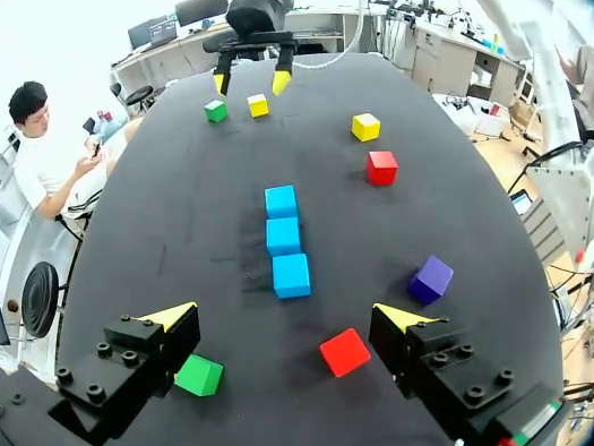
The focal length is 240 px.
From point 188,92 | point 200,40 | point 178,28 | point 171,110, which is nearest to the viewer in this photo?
point 171,110

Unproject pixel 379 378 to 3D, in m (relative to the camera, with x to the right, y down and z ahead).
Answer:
(0.073, 0.134, 0.166)

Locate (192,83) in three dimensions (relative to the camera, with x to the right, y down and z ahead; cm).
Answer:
(-29.7, -40.8, 55.8)

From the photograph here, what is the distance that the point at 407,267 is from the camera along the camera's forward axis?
222mm

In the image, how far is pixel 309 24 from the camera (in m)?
2.01

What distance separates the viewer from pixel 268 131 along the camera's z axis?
364 mm

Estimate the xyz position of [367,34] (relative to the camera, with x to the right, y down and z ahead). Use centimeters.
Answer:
(84.2, -214.7, 201.3)

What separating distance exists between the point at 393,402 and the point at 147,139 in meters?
0.57

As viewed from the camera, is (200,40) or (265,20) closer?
(265,20)

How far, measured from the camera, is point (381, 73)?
0.49m

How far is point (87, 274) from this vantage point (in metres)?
0.23

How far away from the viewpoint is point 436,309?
7.64 inches

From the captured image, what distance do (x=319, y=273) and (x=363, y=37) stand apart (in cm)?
300.2

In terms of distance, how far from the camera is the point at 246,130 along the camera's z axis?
1.220ft

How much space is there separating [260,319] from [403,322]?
15.2 centimetres

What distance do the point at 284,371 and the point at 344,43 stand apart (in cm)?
285.7

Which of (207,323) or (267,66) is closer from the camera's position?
(207,323)

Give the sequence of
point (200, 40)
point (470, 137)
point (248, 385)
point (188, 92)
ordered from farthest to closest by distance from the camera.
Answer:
point (200, 40) → point (470, 137) → point (188, 92) → point (248, 385)

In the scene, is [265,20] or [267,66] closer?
[265,20]

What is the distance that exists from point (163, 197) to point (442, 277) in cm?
35.4

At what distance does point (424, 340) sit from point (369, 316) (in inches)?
5.82

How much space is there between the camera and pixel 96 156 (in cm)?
77.9

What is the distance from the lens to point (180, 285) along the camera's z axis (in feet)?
0.74
